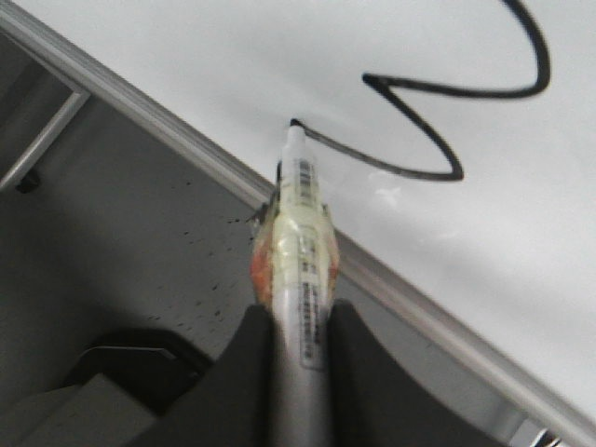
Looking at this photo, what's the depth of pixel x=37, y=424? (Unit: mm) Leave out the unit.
669
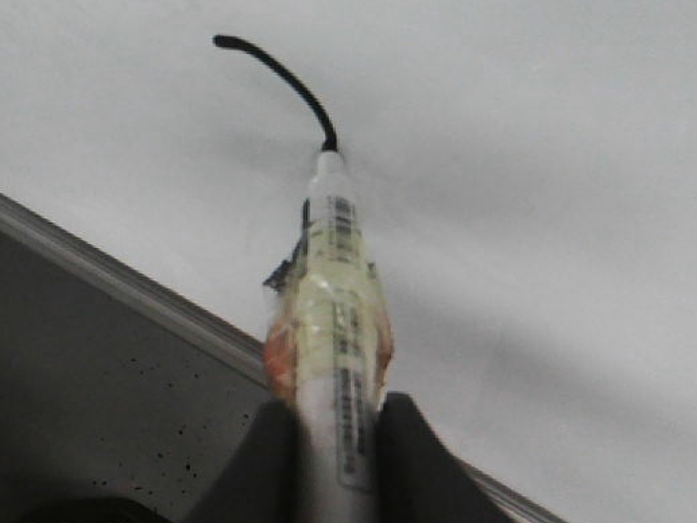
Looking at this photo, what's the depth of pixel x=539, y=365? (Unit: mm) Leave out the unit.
194
